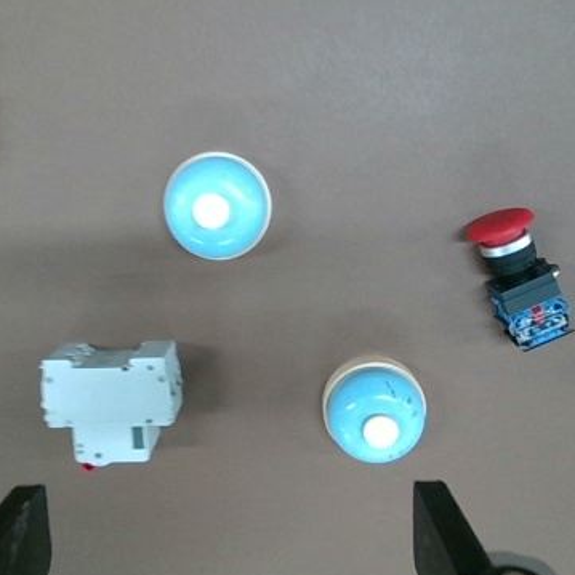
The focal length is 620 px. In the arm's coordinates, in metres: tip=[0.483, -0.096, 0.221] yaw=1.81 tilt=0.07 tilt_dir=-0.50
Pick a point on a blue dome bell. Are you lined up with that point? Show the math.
Blue dome bell: pixel (372, 412)
Spot straight below the gripper: (267, 302)
Offset right in the image: about 0.062 m
Offset up in the image: about -0.057 m
Image right, in the arm's axes = (cos(yaw), sin(yaw)) = (cos(1.81), sin(1.81)) = (-0.237, 0.972)
Image up, in the arm's axes = (-sin(yaw), cos(yaw)) = (-0.972, -0.237)
Move = offset right * image right + offset up * image up = 0.062 * (-0.237, 0.972) + (-0.057) * (-0.972, -0.237) = (0.041, 0.074) m
New position = tip + move = (0.483, -0.096) + (0.041, 0.074) = (0.524, -0.022) m
Distance to move = sqrt(0.041^2 + 0.074^2) = 0.085 m
Lined up (within 0.02 m)? 0.085 >= 0.02, so no
